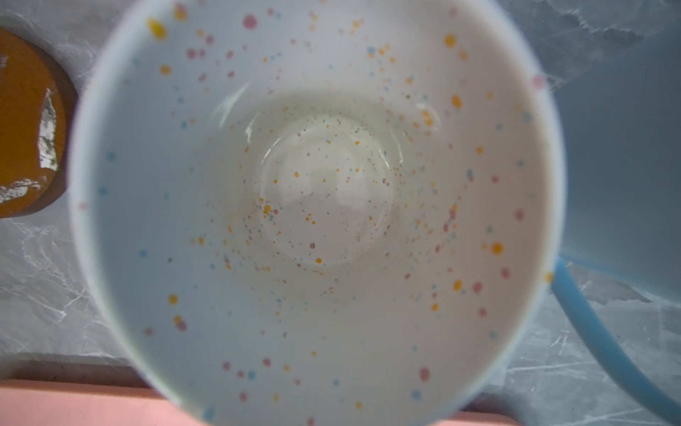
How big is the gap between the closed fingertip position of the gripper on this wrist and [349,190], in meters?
0.066

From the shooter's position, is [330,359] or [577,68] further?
[577,68]

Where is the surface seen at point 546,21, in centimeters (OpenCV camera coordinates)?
(13.1, -10.6, 14.6)

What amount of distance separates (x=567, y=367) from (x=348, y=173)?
189 millimetres

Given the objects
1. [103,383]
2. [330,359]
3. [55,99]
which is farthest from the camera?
[103,383]

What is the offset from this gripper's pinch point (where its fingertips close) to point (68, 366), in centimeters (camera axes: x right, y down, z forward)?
(-17.8, 5.2, 6.8)

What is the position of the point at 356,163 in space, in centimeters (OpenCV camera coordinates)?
(1.2, -2.1, 12.2)

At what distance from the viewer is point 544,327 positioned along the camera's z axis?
6.14 inches

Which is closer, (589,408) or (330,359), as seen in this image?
(330,359)

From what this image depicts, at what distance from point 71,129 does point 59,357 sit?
144mm

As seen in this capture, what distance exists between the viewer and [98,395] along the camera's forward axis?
160mm

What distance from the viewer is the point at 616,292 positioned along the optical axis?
15.4 centimetres

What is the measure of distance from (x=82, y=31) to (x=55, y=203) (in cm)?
10.5

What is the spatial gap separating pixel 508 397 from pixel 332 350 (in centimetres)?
16.9

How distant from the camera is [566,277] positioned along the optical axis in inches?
4.53

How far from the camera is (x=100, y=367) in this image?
0.532 feet

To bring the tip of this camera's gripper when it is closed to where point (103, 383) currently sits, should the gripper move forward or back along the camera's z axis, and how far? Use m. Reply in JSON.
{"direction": "forward", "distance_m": 0.068}

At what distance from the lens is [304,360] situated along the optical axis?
63 millimetres

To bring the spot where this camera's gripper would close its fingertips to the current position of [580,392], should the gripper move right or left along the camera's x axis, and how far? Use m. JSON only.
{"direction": "right", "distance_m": 0.165}

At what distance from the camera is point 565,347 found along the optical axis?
15.6cm

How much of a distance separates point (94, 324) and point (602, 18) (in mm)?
372

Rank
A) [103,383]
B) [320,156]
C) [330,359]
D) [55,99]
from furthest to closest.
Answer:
[103,383] > [55,99] > [320,156] > [330,359]

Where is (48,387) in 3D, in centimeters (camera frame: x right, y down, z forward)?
(-18.0, 10.8, 15.1)

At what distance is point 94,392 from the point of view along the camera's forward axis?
150 millimetres

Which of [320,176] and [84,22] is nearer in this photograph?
[320,176]

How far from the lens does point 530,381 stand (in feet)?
0.518
